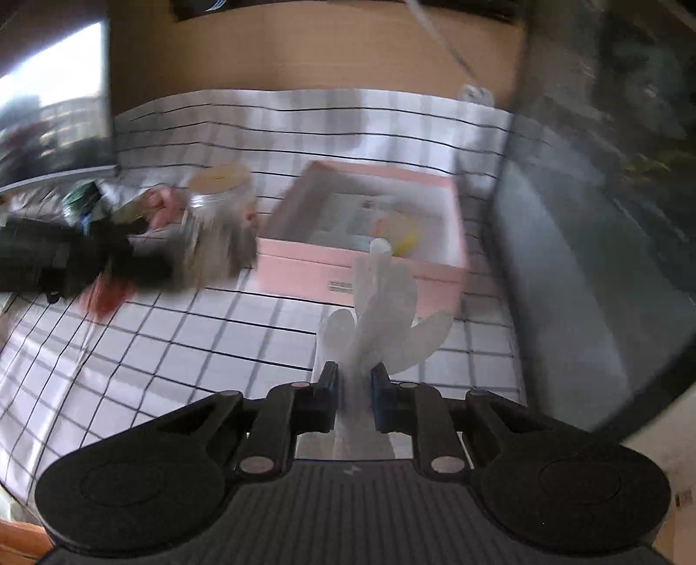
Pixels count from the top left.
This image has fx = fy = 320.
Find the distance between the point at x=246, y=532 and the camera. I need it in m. 0.037 m
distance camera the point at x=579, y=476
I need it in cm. 4.1 cm
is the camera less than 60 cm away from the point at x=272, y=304 yes
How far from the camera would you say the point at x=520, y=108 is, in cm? 31.9 cm
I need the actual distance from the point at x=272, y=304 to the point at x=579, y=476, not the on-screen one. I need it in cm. 30.1 cm
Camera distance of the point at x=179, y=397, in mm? 234 mm
